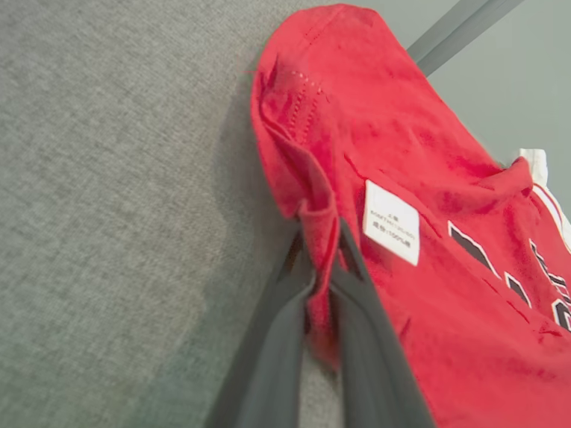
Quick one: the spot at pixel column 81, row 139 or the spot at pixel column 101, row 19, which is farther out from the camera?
The spot at pixel column 101, row 19

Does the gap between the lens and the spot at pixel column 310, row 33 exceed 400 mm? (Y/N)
N

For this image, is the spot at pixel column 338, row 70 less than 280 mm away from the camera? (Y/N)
Y

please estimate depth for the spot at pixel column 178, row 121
About 120 mm

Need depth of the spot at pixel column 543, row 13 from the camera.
About 505 mm

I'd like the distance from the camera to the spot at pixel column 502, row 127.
About 653 mm

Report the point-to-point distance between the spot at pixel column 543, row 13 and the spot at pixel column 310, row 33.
About 528 mm

